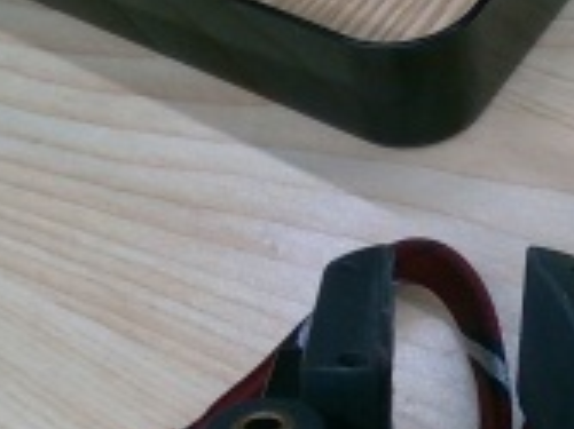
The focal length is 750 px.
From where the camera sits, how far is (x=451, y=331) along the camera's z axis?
0.438ft

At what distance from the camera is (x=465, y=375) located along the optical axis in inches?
4.98

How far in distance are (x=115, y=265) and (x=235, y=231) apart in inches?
1.06

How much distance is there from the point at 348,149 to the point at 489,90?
0.03 meters

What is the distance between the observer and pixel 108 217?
177mm

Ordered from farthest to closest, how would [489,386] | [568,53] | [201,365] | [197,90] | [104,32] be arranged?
1. [104,32]
2. [197,90]
3. [568,53]
4. [201,365]
5. [489,386]

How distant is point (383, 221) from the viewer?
15.8 centimetres

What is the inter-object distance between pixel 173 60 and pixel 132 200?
0.147 ft

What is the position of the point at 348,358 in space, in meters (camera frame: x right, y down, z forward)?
(0.006, 0.015, 0.076)

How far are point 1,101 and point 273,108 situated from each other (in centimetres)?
7.5

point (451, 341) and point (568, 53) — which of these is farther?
point (568, 53)

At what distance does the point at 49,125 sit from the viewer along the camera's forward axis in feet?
0.66

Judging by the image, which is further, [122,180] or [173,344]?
[122,180]

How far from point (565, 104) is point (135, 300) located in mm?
103

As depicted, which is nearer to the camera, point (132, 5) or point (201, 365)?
point (201, 365)

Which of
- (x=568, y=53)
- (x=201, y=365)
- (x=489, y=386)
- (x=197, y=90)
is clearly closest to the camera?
(x=489, y=386)

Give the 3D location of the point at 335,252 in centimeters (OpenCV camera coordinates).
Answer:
(1.0, 0.8, 15.7)

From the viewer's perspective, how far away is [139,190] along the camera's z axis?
0.18 m

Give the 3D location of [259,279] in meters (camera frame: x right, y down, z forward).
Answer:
(-0.005, 0.014, 0.157)

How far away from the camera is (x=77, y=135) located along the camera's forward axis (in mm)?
196

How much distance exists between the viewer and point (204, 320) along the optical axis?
6.08 inches

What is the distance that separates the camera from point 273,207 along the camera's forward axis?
167mm

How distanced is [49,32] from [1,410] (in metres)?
0.11
